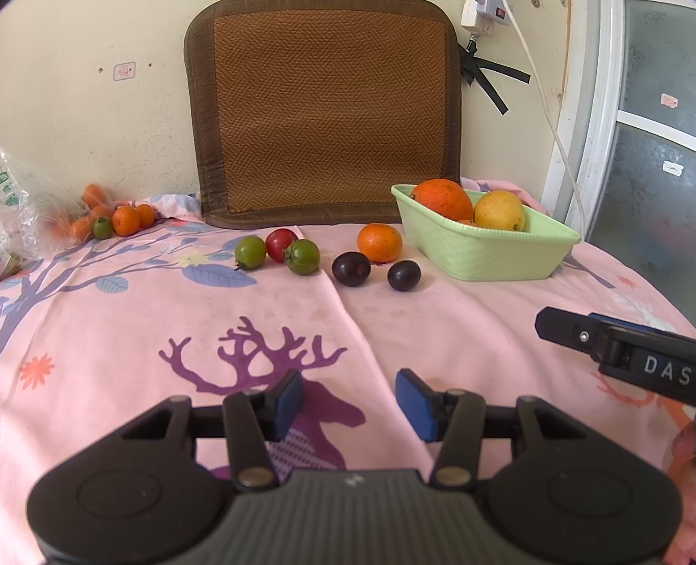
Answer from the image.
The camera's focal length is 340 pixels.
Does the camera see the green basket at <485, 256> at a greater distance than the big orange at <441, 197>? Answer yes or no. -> No.
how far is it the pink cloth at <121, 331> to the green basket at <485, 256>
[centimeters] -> Roughly 28 cm.
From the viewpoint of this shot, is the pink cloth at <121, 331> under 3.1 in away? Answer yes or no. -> No.
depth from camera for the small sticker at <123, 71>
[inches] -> Roughly 12 in.
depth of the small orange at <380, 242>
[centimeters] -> Roughly 29 cm.
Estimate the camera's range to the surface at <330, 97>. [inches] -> Roughly 16 in.
